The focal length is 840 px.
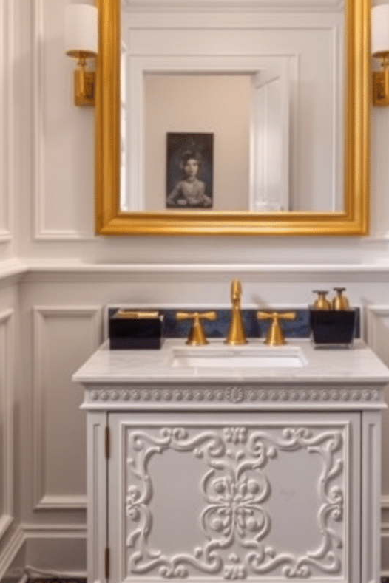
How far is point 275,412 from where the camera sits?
2.09 metres

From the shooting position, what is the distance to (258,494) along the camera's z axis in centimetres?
209

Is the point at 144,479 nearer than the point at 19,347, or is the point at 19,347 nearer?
the point at 144,479

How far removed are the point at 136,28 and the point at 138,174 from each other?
449 millimetres

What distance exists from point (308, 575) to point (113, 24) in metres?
1.68

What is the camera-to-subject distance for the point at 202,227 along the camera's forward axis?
259 cm

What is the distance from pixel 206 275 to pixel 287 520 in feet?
2.73

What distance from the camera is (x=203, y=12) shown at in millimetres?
2519

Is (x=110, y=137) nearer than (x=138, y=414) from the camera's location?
No

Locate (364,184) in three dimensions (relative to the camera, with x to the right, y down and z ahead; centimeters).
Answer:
(53, -33, 256)

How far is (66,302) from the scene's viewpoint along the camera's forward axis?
8.69ft

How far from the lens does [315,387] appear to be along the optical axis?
208 centimetres

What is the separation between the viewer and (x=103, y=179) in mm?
2590

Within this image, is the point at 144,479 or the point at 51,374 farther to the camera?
the point at 51,374

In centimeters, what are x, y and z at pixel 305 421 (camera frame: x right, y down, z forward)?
(28, 32, 209)

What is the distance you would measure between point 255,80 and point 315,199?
407mm

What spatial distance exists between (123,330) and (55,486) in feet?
1.98

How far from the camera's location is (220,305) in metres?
2.62

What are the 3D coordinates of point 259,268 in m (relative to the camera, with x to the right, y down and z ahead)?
(0.20, -0.07, 2.59)

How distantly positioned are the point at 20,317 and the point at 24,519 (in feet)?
2.10

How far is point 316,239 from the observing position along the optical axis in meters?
2.61
